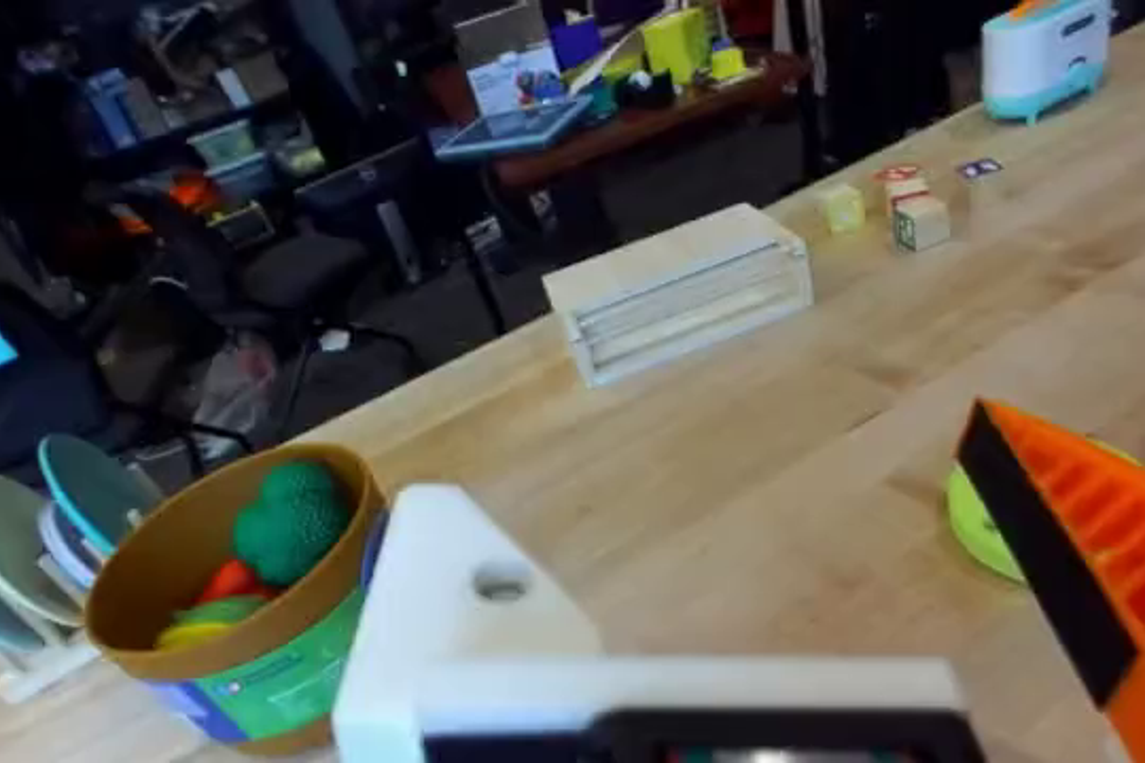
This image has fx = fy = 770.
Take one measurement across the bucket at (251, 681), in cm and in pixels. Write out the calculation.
Actual span ≈ 14.0 cm
Edge pixels: (196, 722), (260, 454)
Span in the image = sqrt((260 - 196)^2 + (722 - 454)^2) = 276 px
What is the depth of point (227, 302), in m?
2.242
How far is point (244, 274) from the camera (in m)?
2.426
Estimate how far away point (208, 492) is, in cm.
42.7
